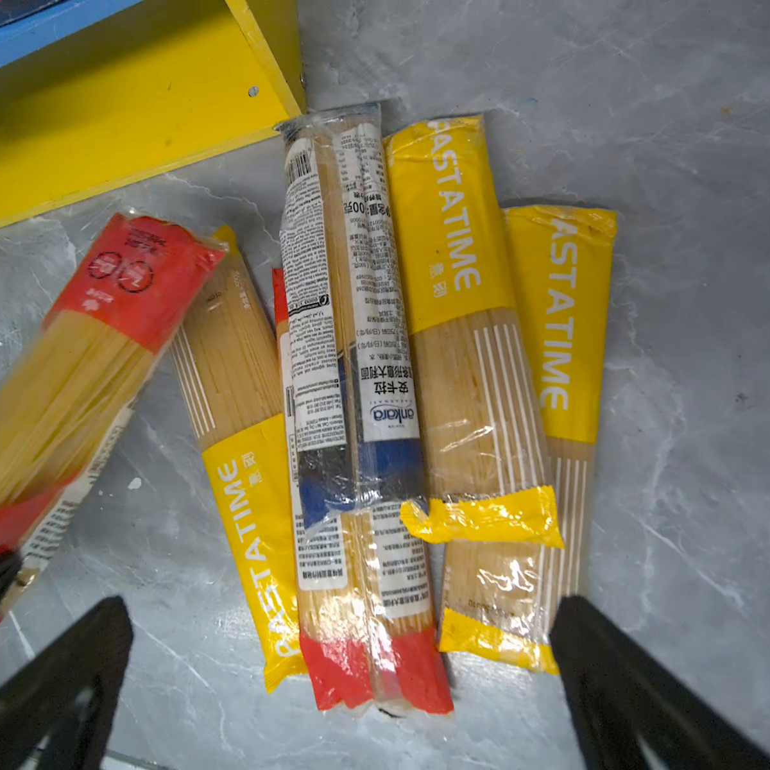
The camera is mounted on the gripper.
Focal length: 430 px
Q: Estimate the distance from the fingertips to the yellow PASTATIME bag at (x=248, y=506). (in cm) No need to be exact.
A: Around 22 cm.
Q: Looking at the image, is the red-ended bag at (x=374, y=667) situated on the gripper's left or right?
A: Right.
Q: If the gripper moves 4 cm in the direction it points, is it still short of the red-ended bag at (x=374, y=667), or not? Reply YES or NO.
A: YES.
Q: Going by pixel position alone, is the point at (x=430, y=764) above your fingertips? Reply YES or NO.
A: NO.
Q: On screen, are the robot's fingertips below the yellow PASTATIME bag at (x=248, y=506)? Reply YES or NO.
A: YES.
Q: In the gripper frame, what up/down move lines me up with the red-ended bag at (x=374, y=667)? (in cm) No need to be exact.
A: Down: 17 cm.
